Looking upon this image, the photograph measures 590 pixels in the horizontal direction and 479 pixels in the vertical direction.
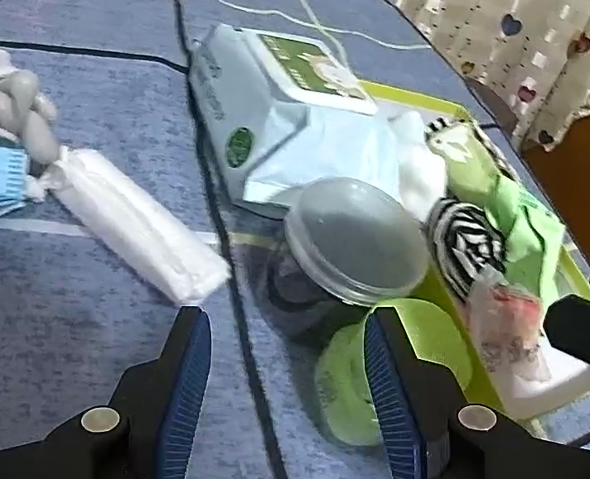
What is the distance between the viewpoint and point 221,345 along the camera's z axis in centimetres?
23.4

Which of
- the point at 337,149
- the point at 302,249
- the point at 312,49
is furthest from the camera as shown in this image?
the point at 312,49

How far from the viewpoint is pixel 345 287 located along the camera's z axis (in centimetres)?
21.6

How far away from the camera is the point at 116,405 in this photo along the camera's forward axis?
8.5cm

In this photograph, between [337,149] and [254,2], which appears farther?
[254,2]

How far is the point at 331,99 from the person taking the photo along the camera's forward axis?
0.275m

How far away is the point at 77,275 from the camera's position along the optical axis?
0.224 m

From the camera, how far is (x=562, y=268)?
35.9cm

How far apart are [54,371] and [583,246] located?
116.3cm

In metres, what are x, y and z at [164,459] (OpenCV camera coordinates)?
(-0.021, 0.036, 0.075)

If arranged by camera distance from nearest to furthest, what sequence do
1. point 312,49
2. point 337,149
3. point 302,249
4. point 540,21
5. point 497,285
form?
1. point 302,249
2. point 337,149
3. point 497,285
4. point 312,49
5. point 540,21

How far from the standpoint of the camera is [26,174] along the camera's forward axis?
0.217 m

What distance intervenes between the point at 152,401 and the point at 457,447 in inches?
2.08

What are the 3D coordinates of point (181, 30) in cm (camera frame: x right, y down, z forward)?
(-9.9, -18.0, 40.7)

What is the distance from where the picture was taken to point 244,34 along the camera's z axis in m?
0.315

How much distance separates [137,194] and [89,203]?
1.03 inches

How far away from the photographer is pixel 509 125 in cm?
104.7

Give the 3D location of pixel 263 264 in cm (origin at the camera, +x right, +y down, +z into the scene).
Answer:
(-1.7, 1.3, 27.4)

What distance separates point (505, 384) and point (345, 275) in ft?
0.479

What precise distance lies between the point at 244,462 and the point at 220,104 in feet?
0.693

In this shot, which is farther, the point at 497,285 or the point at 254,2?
the point at 254,2

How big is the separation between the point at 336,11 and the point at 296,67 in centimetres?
34.2

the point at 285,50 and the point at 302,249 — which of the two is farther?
the point at 285,50
